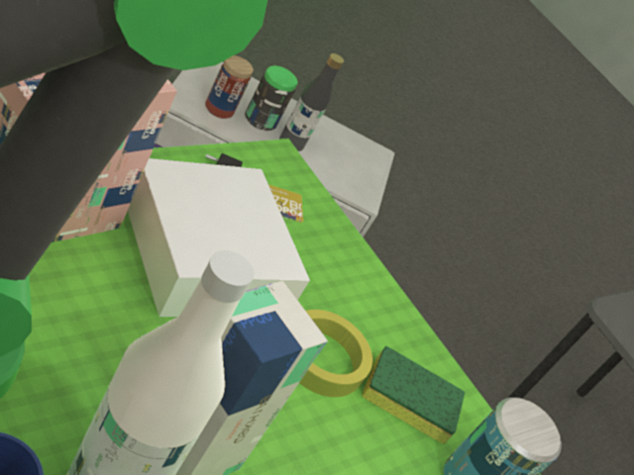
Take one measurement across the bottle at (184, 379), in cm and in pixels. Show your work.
True span ≈ 7.5 cm
Opposite edges: (126, 351), (221, 398)
Span in the image = √((221 - 126)² + (398 - 351)²) = 106 px
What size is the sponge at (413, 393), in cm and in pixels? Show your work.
True span ≈ 10.7 cm
Opposite edges: (371, 369), (458, 420)
Span in the image = √((458 - 371)² + (420 - 369)²) = 101 px
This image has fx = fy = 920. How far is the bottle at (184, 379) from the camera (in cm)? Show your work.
Distance from the camera = focal length × true span / span in the image = 920 × 7.5 / 106 = 65.1 cm
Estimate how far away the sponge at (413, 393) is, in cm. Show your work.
Distance from the camera = focal length × true span / span in the image = 920 × 10.7 / 101 = 97.5 cm
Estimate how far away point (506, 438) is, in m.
0.877
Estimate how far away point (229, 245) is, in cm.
96.8
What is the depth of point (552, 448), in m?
0.890
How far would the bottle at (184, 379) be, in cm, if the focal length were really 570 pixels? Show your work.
Distance from the camera = focal length × true span / span in the image = 570 × 7.5 / 106 = 40.3 cm
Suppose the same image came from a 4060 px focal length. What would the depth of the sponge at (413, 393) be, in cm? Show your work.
Distance from the camera = focal length × true span / span in the image = 4060 × 10.7 / 101 = 430.1 cm
